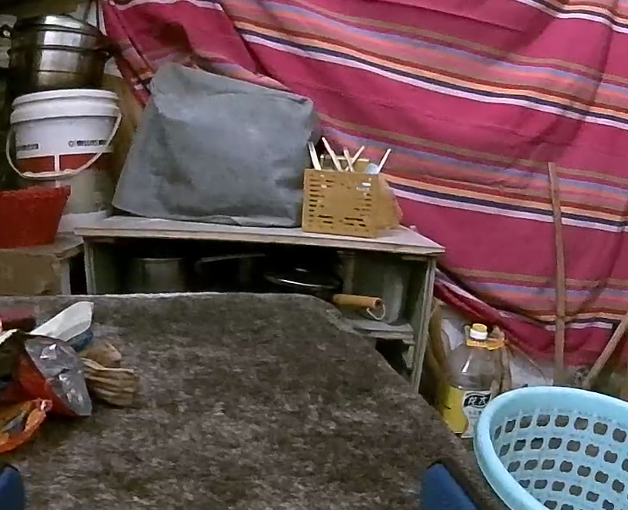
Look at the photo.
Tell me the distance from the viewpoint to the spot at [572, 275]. 142.9 cm
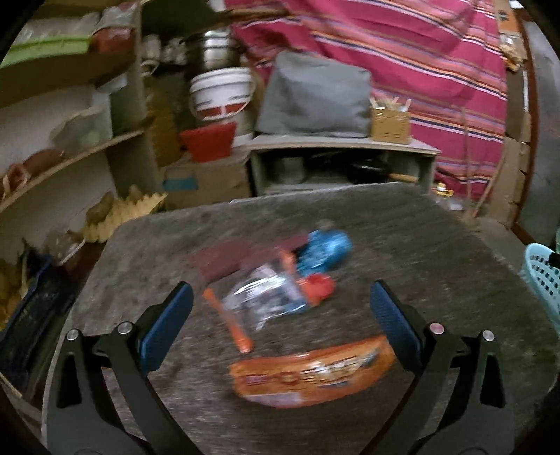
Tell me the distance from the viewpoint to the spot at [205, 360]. 17.4 cm
